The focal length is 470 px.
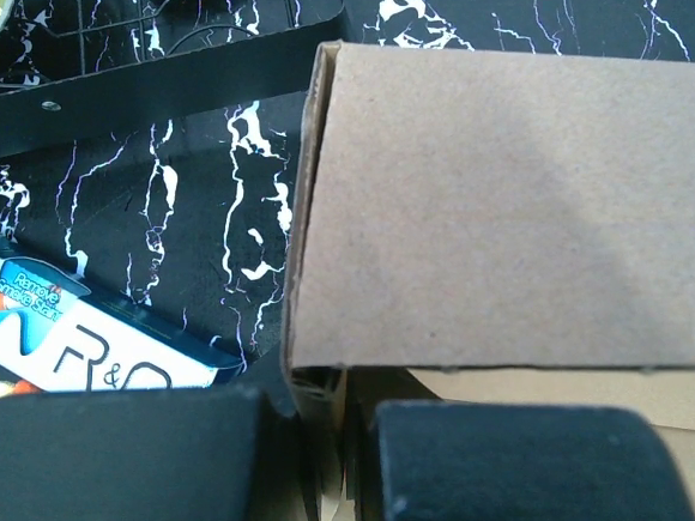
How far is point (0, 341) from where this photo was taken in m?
0.232

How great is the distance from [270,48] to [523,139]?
0.170 meters

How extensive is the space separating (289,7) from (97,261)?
0.636 ft

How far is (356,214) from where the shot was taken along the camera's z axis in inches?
2.50

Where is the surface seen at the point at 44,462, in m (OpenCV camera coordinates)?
(-0.020, 0.013, 0.030)

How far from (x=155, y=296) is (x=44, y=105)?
112 mm

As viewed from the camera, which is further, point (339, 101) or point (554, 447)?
point (339, 101)

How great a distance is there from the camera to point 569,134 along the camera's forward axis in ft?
0.233

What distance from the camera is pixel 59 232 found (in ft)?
0.923

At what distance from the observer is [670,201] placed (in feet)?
0.219

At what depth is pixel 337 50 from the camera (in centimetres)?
7.9

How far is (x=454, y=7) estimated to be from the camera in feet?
0.903

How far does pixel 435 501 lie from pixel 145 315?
25.1 centimetres

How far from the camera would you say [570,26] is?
0.869 feet

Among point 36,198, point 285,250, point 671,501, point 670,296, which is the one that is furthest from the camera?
point 36,198

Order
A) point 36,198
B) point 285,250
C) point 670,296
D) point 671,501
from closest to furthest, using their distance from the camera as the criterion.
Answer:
point 671,501, point 670,296, point 285,250, point 36,198

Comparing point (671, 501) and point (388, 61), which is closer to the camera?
point (671, 501)

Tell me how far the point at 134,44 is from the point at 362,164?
0.297 m

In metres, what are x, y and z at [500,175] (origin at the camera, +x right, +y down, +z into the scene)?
(0.022, -0.012, 0.067)

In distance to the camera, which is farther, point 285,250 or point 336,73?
point 285,250

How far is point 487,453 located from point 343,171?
4.5 cm

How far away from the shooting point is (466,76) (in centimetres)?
7.5

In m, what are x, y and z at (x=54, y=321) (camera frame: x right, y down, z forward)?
(-0.147, 0.031, 0.232)
